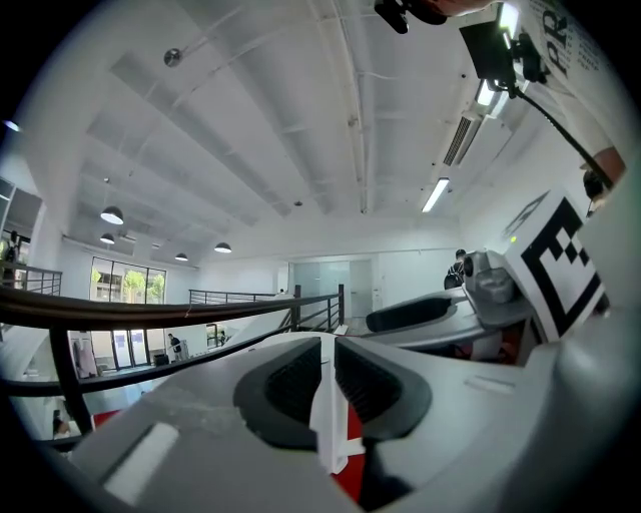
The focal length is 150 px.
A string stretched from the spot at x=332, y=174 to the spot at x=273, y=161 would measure 4 feet.
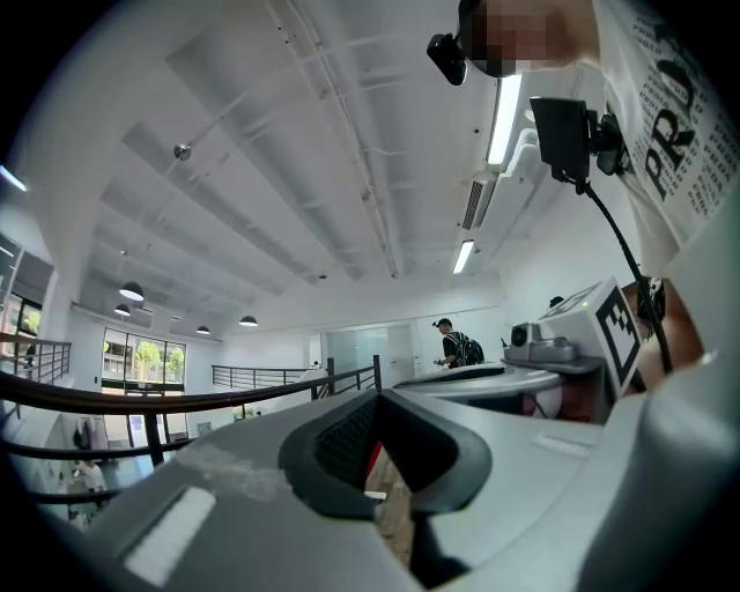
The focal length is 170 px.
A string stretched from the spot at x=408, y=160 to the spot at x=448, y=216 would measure 4 feet.
